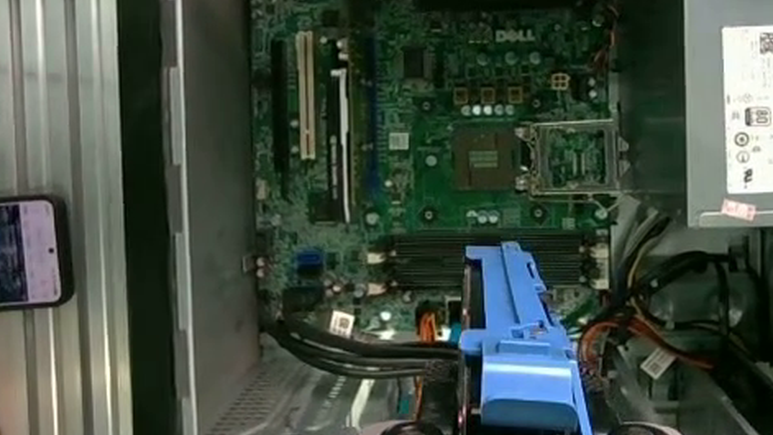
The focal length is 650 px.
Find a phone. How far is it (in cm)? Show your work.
Pixel: (7, 253)
Opposite edges: (6, 198), (11, 309)
Span in the image = sqrt((11 - 6)^2 + (309 - 198)^2) = 111 px
Real span: about 7.9 cm
Distance = focal length * real span / span in the image = 650 * 7.9 / 111 = 46.3 cm
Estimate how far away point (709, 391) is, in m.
0.385
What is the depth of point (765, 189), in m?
0.302
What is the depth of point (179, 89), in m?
0.295
